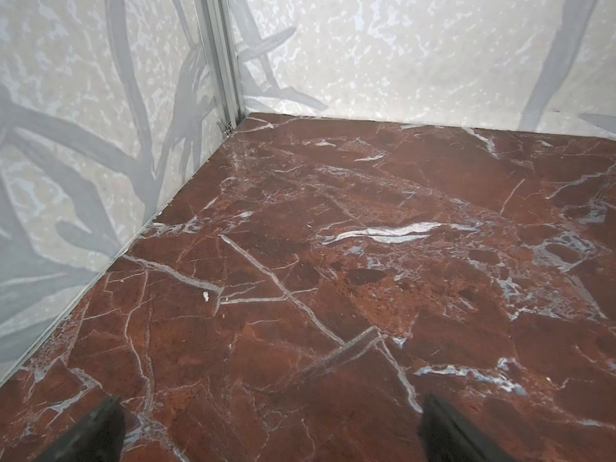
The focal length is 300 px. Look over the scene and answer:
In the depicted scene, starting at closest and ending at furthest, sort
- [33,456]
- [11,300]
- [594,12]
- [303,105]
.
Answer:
1. [33,456]
2. [11,300]
3. [594,12]
4. [303,105]

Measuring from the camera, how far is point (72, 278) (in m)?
0.28

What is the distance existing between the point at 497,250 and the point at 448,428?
201mm

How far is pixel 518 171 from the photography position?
1.048 feet

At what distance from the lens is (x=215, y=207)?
29.7 cm

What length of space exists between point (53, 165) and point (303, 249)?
0.23 metres

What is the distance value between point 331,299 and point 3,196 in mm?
266

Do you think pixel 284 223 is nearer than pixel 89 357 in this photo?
No

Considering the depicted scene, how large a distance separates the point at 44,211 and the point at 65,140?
6.2 cm

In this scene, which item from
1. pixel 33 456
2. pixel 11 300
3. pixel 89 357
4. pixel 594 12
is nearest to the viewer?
pixel 33 456

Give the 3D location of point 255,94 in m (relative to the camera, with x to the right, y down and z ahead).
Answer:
(-0.084, -0.195, 0.469)

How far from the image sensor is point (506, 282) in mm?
231

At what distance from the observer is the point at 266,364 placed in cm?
18.9

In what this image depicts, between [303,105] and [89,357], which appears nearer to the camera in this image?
[89,357]

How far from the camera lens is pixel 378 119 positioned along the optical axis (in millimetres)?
445

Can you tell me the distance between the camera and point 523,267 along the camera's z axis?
0.24m

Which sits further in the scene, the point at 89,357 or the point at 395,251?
the point at 395,251

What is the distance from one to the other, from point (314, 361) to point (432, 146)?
26.7 centimetres

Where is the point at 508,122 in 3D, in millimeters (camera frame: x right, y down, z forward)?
(238, -122, 405)

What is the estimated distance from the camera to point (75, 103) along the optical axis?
0.26m

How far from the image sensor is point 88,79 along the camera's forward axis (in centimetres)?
26.5

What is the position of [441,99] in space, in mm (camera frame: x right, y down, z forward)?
(163, -153, 409)

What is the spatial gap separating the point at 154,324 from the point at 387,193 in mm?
230
